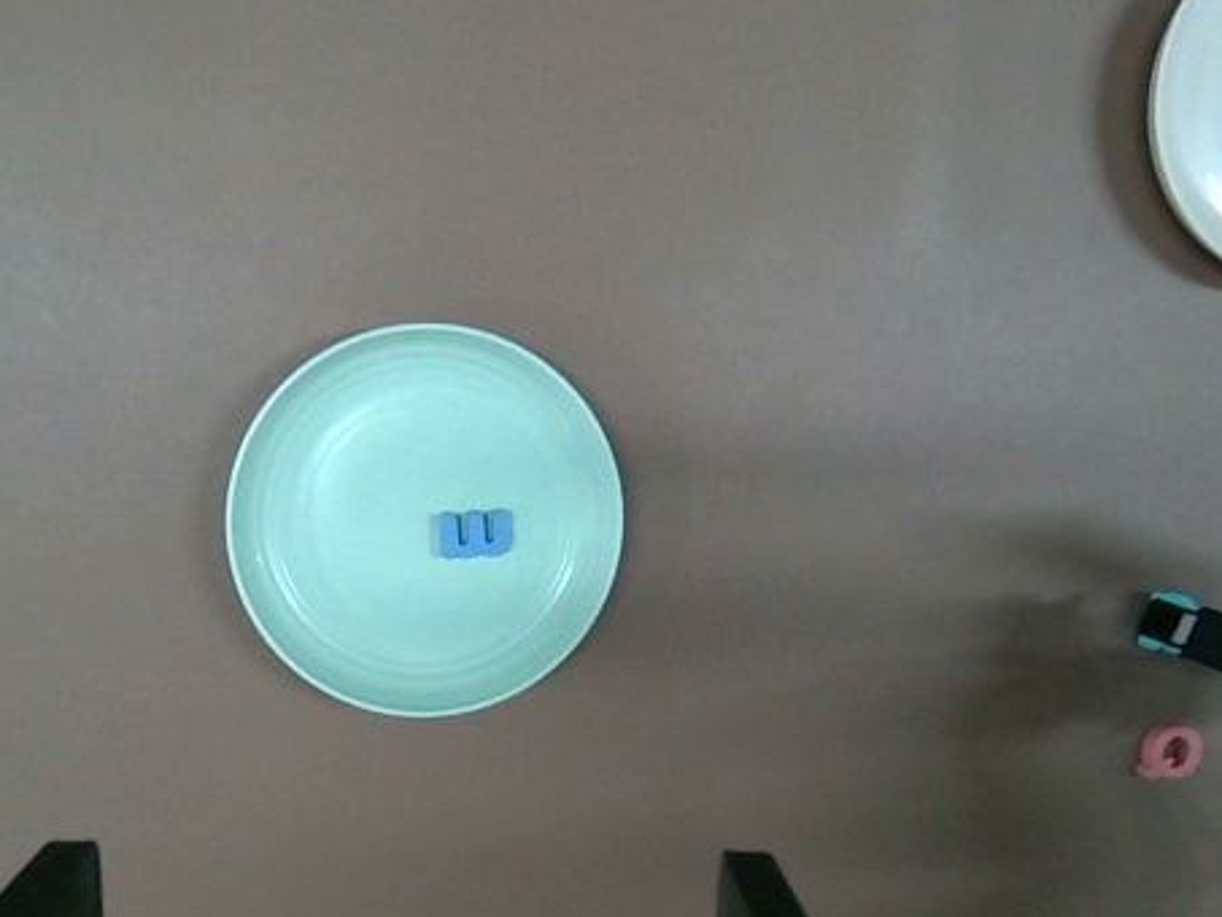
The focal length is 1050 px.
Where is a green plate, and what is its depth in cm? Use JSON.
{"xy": [400, 605], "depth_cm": 54.8}
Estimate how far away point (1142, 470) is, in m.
0.595
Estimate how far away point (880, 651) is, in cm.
58.9
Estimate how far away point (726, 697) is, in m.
0.582
